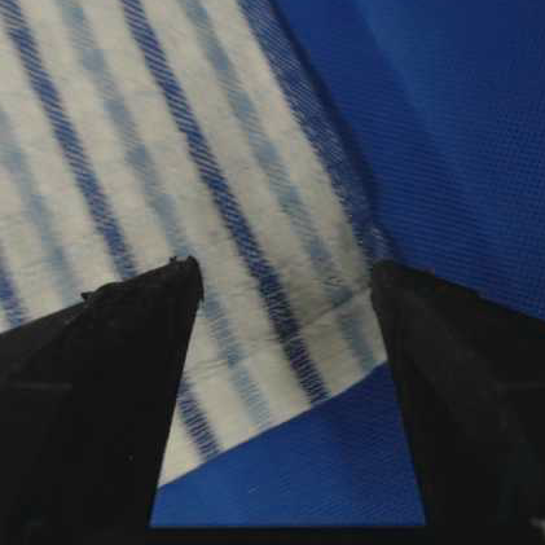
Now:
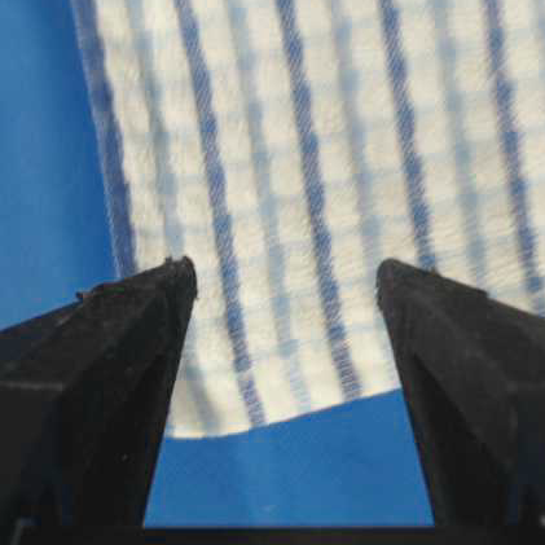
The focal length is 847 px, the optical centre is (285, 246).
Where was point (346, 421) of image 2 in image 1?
out of view
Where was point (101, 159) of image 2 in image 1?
out of view
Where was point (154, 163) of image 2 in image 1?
out of view
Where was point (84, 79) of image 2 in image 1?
out of view
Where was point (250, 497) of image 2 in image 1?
out of view
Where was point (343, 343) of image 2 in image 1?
out of view
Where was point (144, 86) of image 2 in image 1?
out of view
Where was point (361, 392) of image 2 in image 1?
out of view
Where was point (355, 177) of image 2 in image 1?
out of view
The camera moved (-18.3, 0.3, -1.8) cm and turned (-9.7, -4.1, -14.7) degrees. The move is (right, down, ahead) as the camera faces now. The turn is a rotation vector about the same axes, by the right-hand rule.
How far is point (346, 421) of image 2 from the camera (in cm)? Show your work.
In image 1: out of view, so can't triangulate
Depth ≈ 23.2 cm
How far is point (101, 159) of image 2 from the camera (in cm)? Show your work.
In image 1: out of view, so can't triangulate
Depth ≈ 22.7 cm
